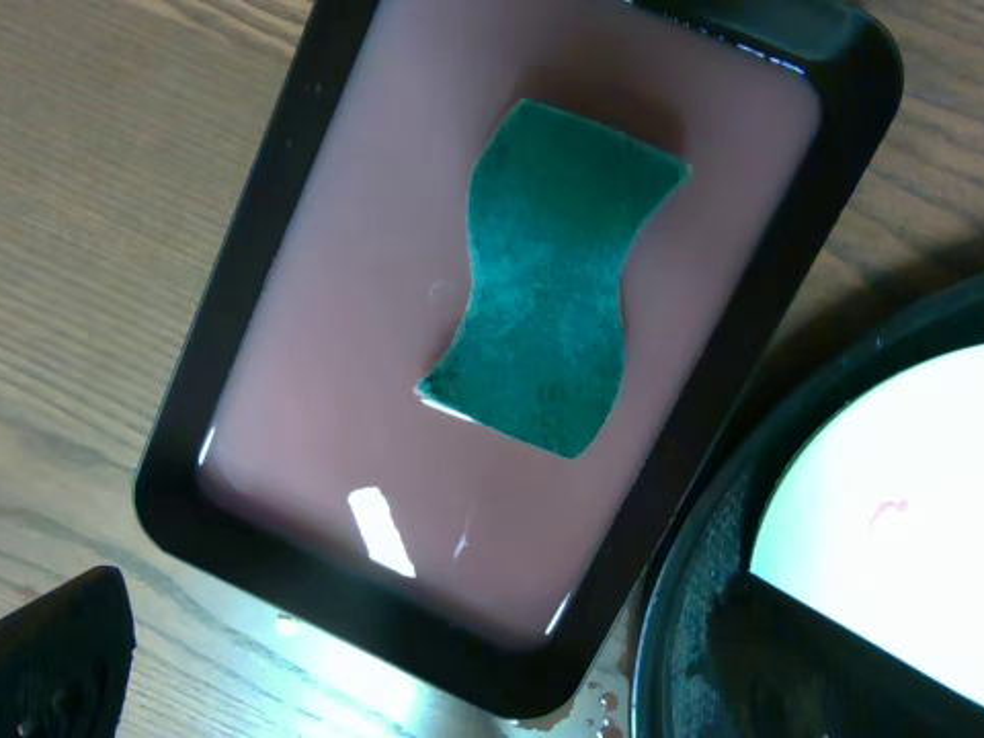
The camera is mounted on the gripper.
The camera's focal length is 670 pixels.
Question: Looking at the wrist feed, should the fingers be moved up or down to point at the sponge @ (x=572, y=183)?
Answer: up

Question: Measured only along the gripper's pointing direction, how far away from the fingertips is the sponge? Use cm. Digits only.
Answer: 16.6

Question: Camera view: the sponge left or right of the gripper?
Answer: right

